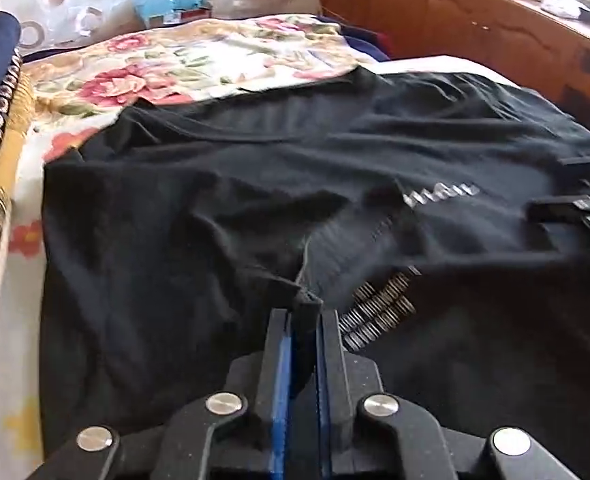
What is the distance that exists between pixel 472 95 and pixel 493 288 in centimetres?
25.7

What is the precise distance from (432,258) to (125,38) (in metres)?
1.327

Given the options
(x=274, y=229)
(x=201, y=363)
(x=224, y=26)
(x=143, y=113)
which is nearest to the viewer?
(x=201, y=363)

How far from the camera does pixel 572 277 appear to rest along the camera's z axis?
0.204 meters

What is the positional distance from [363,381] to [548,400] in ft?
0.446

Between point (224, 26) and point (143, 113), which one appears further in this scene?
point (224, 26)

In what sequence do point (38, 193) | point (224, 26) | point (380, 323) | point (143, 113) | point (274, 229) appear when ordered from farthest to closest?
point (224, 26), point (143, 113), point (38, 193), point (274, 229), point (380, 323)

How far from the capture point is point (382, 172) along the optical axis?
0.942 feet

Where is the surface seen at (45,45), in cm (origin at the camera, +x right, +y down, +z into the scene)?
(-116.0, -87.9, 155.0)

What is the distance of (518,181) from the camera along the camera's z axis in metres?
0.300

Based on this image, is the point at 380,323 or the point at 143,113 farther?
the point at 143,113

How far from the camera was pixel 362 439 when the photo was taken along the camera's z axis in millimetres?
77

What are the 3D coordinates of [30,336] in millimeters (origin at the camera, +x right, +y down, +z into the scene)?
(-138, 51, 185)

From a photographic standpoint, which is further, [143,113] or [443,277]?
[143,113]

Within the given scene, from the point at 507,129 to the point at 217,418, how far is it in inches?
14.25

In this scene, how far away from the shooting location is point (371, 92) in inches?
14.66

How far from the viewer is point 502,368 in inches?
7.17

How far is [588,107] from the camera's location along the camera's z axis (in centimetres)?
106.3

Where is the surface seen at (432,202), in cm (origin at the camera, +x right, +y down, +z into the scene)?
(9.0, -2.4, 26.5)

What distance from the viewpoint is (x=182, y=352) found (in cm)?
17.9

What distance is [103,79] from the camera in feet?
3.206

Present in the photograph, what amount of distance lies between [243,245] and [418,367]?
10.8cm

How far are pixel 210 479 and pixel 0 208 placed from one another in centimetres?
22.0
